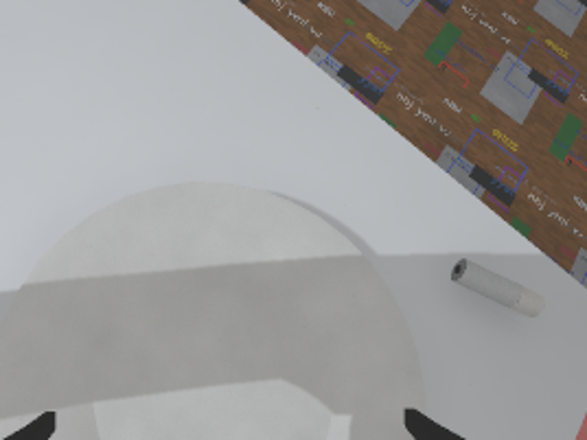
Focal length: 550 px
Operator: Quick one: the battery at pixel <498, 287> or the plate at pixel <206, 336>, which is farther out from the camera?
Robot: the battery
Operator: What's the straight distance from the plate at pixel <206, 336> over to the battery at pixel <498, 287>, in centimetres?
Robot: 16.5 centimetres
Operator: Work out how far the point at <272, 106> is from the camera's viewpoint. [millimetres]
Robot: 328 millimetres
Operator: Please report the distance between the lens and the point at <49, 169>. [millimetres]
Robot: 266 millimetres
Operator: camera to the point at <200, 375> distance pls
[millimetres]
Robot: 252 millimetres
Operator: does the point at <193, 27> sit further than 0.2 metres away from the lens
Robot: yes
